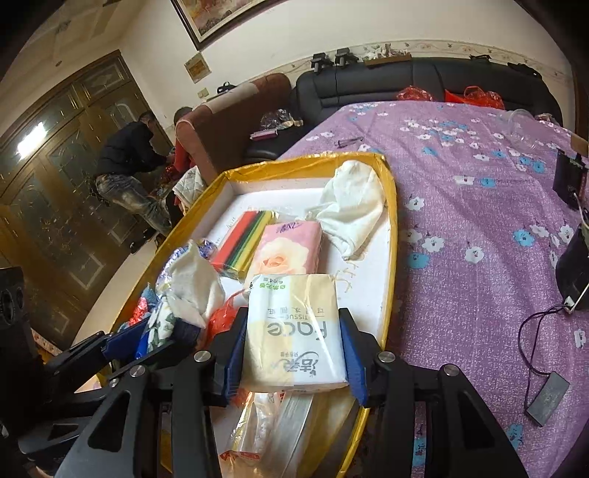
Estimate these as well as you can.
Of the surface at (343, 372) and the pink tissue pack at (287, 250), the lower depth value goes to the surface at (343, 372).
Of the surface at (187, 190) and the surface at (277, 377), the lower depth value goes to the surface at (277, 377).
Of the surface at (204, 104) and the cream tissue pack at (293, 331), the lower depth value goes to the cream tissue pack at (293, 331).
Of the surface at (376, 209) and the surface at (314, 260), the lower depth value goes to the surface at (314, 260).
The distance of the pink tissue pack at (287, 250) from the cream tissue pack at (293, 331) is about 91 millimeters.
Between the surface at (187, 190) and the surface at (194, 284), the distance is 1366 millimeters.
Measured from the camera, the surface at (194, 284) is 157 millimeters away.
